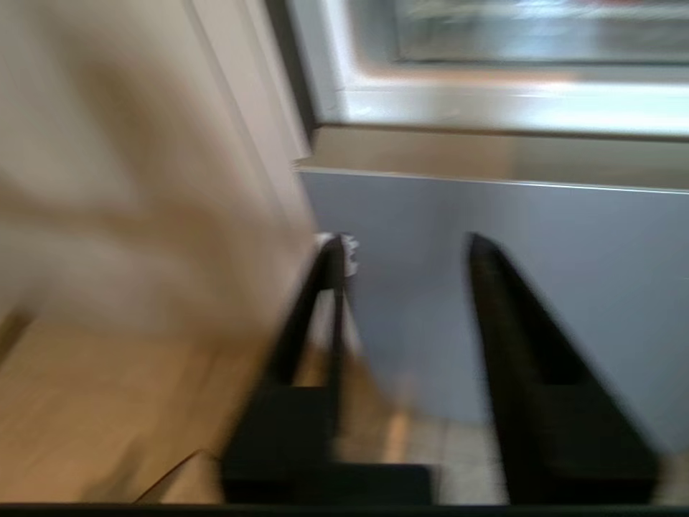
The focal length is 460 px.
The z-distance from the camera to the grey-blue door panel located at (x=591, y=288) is 49.0cm.
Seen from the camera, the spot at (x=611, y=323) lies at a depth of 54.1cm.
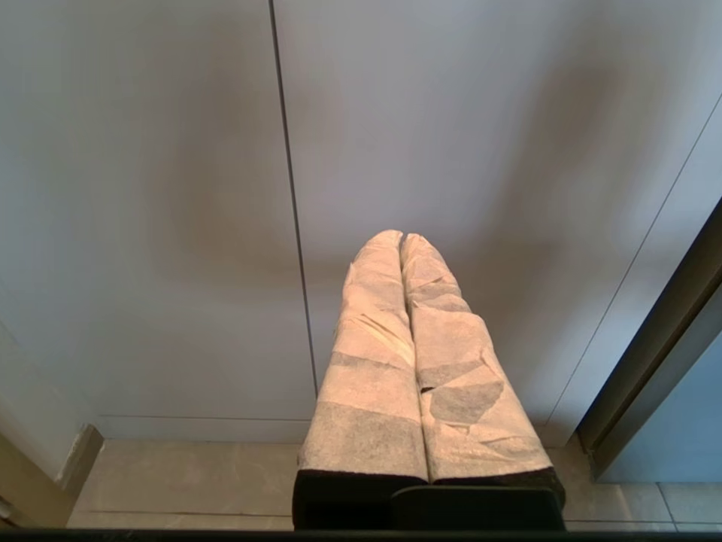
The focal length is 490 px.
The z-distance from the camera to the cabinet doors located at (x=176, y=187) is 59.6cm.
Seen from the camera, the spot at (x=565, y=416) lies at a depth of 100.3cm.
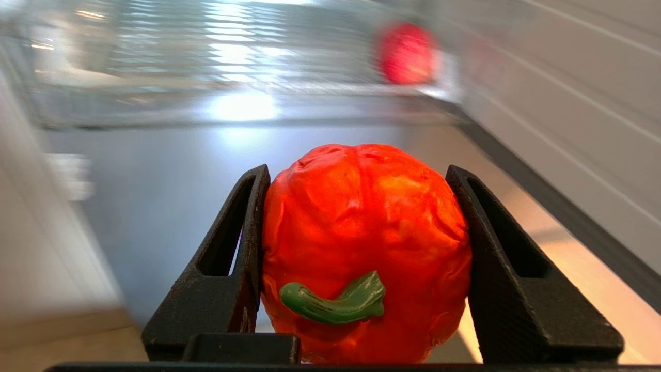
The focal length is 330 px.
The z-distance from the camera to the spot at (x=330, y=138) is 60.1cm.
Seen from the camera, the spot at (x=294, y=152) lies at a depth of 59.8cm.
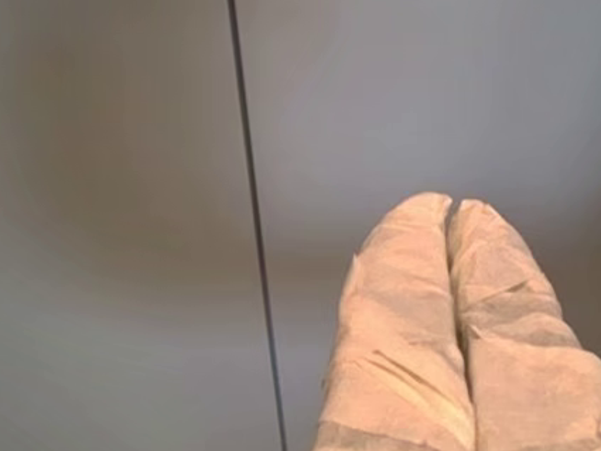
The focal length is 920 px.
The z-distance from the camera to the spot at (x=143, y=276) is 71.8cm.
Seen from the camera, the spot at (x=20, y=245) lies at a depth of 69.9cm.
